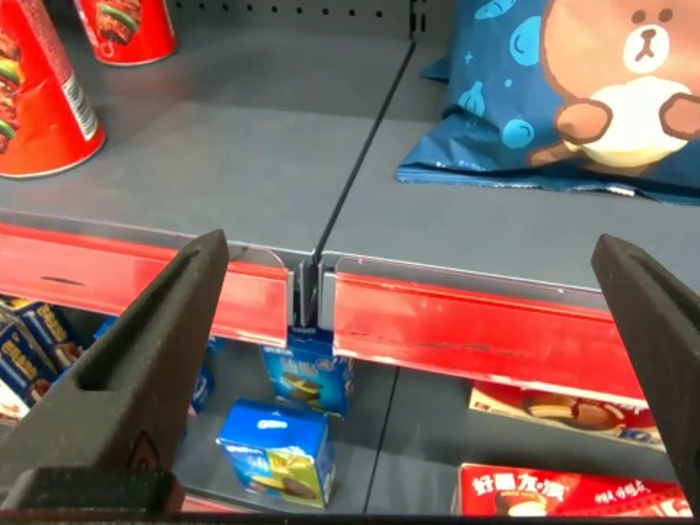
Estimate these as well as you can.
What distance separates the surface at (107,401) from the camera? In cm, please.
About 7.2 cm
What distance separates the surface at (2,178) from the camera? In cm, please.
About 28.5 cm
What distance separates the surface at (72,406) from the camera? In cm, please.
About 7.2 cm
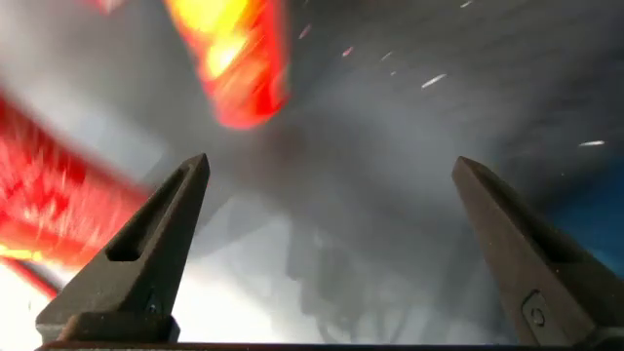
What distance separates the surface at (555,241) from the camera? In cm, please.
About 8.2 cm
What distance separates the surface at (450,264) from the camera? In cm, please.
About 25.7 cm
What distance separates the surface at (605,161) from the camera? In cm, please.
About 22.0 cm
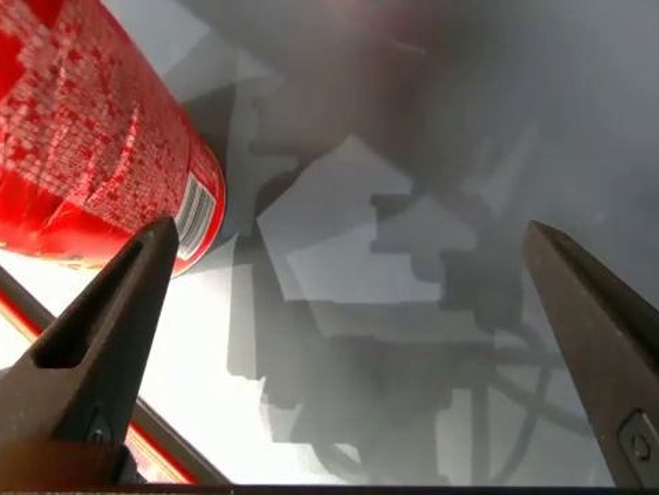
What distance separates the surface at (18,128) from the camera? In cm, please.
About 8.0 cm
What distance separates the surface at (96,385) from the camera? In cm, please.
About 7.5 cm
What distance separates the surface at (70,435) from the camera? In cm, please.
About 6.7 cm
